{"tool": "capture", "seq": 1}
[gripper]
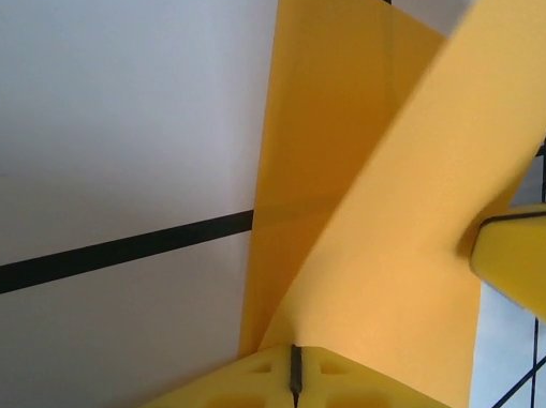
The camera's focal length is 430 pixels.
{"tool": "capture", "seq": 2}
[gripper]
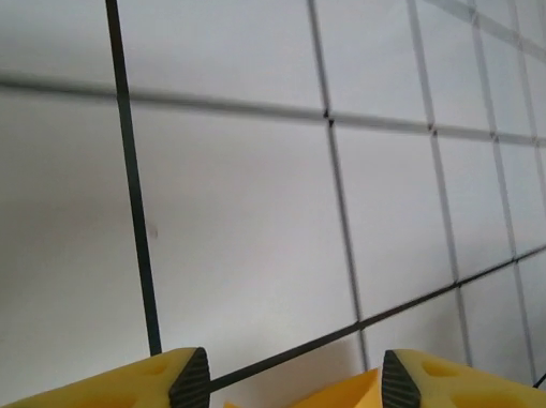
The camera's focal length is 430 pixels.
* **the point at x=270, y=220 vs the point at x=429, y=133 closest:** point at x=270, y=220
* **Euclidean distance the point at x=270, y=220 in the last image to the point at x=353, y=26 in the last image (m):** 0.126
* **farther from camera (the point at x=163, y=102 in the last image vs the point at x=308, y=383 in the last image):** point at x=308, y=383 in the last image
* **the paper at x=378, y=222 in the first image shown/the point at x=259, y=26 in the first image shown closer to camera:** point at x=259, y=26 in the first image shown
